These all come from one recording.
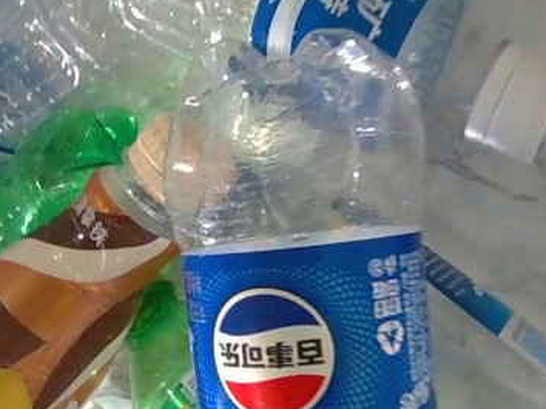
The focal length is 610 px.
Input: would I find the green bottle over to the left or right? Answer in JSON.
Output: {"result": "left"}
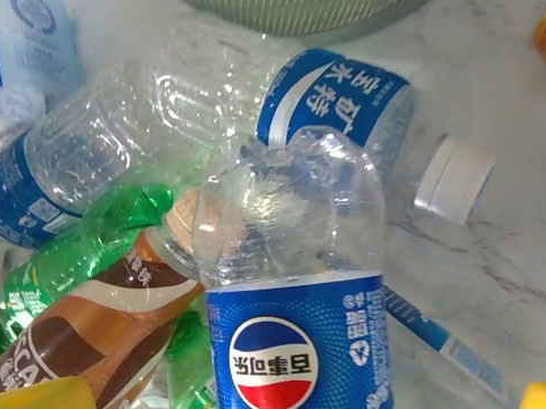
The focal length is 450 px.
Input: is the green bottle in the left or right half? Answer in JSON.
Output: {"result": "left"}
